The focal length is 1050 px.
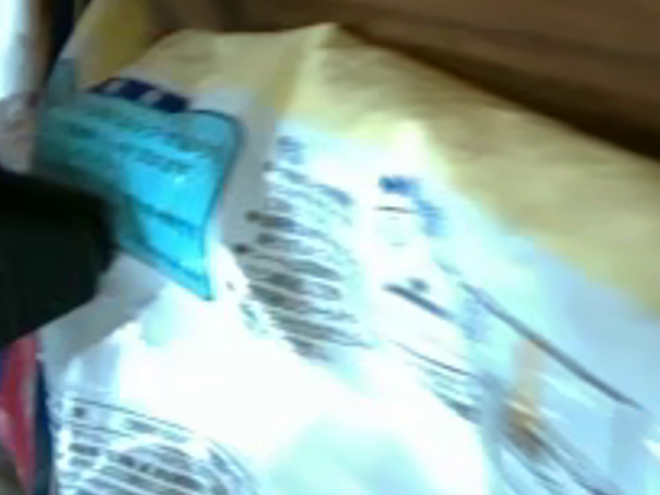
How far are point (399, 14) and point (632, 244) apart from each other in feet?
0.26

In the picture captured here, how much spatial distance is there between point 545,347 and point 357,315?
42 mm

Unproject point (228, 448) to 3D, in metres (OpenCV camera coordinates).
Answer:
(-0.016, 0.033, 0.181)

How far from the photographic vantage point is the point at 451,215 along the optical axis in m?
0.12

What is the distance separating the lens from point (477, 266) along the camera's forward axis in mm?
113

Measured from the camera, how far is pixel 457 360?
0.12m

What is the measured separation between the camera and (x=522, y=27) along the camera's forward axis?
0.446ft

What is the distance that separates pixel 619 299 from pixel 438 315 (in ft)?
0.11

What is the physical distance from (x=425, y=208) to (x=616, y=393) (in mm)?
37

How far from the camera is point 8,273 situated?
0.18 m

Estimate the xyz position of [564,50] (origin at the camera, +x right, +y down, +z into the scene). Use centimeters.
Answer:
(3.0, -2.5, 12.9)

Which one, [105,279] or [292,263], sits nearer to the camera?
[292,263]

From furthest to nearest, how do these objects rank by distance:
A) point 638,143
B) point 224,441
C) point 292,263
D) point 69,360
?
point 69,360 > point 224,441 > point 292,263 > point 638,143

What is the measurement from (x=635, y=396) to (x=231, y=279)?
8.9 centimetres

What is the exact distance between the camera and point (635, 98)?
0.12 metres

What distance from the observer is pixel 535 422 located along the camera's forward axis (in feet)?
0.35

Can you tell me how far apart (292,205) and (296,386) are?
0.03 metres

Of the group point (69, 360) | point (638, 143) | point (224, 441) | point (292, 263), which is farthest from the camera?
point (69, 360)

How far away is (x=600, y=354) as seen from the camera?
0.314ft

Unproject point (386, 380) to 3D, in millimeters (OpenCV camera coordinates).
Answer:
(8, 17, 137)

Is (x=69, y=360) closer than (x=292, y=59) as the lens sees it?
No

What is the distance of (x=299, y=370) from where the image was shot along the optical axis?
0.16 metres

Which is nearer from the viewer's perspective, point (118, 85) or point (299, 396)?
point (299, 396)
